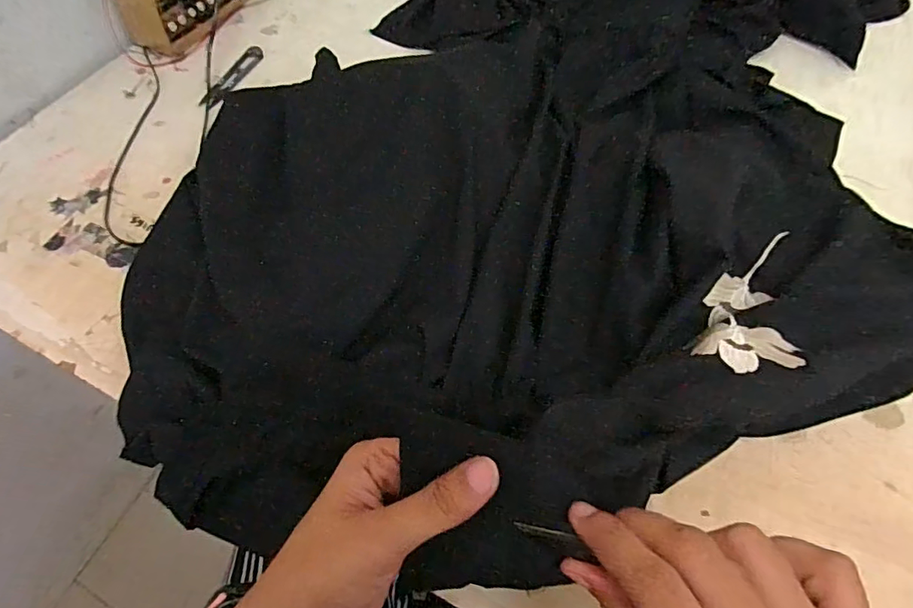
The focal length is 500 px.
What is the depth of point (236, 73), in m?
0.612
